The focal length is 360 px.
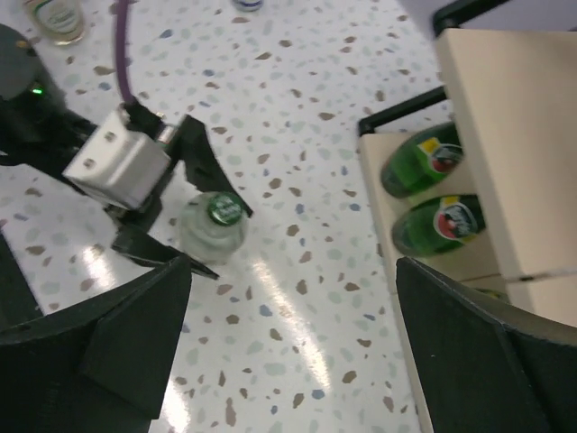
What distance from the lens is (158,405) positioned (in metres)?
0.114

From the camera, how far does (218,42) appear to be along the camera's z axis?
0.543 metres

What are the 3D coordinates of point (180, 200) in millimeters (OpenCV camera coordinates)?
(-152, -28, 469)

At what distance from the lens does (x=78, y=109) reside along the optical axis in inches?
18.72

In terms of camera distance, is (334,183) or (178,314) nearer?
(178,314)

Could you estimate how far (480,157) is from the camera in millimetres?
298

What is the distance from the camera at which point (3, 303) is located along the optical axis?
398 mm

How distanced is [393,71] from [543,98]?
0.306m

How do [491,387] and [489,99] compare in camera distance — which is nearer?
[491,387]

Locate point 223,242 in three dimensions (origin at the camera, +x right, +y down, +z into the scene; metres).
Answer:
(-0.060, 0.017, 0.295)

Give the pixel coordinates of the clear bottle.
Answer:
(214, 225)

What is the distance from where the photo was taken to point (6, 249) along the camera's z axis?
0.415m

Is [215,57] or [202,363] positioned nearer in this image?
[202,363]

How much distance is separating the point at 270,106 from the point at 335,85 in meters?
0.116

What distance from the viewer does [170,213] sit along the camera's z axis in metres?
0.463

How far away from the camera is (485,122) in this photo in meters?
0.302

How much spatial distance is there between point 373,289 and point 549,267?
0.238 m

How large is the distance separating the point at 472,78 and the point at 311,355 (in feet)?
1.170
